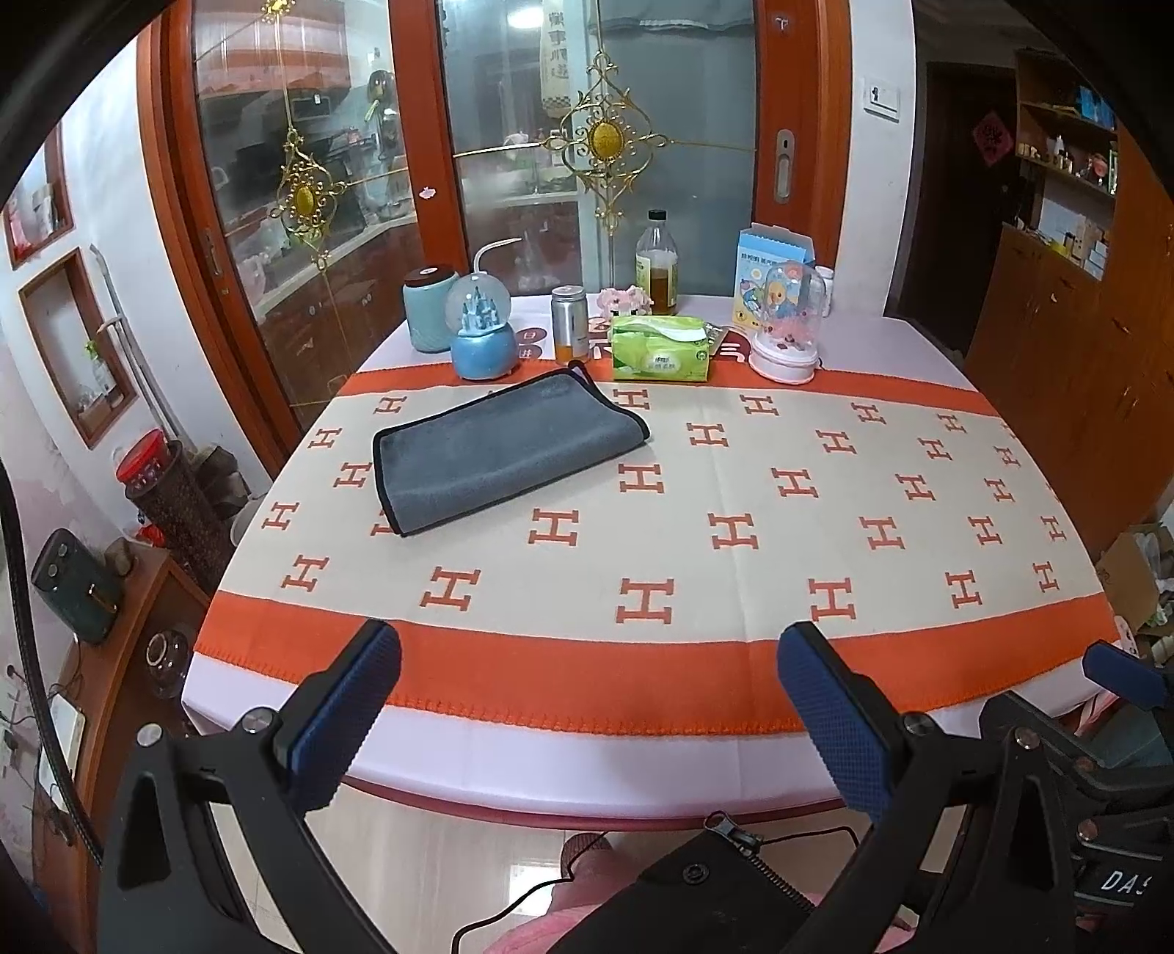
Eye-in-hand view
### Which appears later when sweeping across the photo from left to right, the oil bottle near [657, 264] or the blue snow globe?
the oil bottle

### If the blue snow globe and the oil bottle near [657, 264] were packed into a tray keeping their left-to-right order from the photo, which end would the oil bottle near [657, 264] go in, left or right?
right

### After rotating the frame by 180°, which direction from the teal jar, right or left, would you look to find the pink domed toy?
left

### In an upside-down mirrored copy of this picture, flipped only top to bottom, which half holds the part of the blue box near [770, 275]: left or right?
right

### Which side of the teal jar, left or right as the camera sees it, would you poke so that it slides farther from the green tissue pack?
right

